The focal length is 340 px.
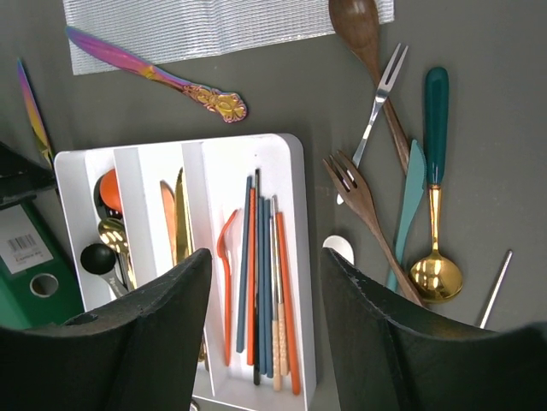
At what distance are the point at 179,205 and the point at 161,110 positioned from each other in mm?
96

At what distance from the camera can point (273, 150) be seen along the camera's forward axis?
0.29 meters

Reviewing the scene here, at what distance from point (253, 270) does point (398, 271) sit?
0.13 m

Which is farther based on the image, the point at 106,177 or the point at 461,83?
the point at 106,177

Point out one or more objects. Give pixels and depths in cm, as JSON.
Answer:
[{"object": "teal knife", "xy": [408, 201], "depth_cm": 25.9}, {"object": "wooden fork", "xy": [367, 214], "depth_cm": 27.1}, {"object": "teal-handled gold spoon", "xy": [434, 205], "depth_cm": 25.3}, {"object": "wooden spoon", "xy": [363, 43], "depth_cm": 24.5}]

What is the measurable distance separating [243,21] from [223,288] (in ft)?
0.83

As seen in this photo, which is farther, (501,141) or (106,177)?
(106,177)

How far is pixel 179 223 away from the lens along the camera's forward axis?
345 mm

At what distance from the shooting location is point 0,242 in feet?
1.25

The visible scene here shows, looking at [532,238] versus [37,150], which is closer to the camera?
[532,238]

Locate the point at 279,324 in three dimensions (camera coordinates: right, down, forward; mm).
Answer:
(5, 113, 327)

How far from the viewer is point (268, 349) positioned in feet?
1.11

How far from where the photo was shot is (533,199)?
0.24 m

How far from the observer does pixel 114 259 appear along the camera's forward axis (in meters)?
0.38

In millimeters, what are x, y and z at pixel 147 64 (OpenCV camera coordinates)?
(-123, -140, 325)

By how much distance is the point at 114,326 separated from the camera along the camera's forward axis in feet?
0.21

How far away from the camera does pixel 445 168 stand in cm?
25.2

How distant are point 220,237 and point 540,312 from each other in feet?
0.88
